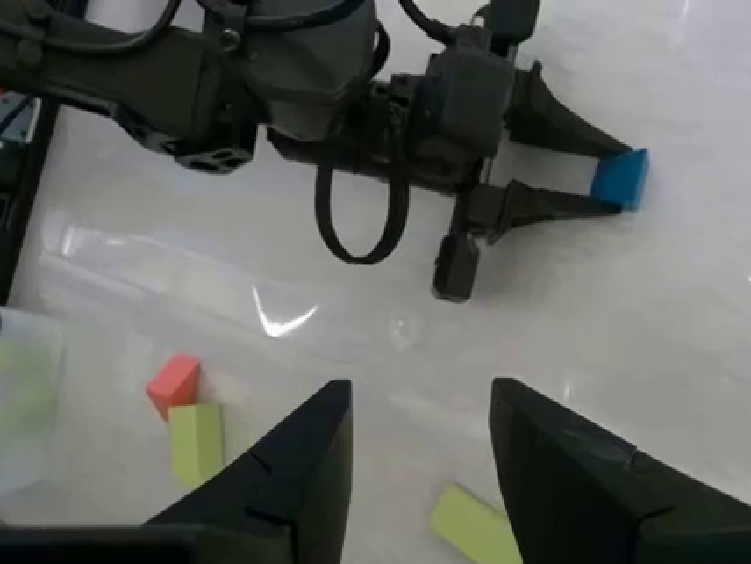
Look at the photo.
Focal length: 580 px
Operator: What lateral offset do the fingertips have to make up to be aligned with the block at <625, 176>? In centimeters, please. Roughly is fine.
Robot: 13 centimeters right.
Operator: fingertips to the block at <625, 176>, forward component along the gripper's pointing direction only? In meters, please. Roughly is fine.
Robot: 0.24 meters.
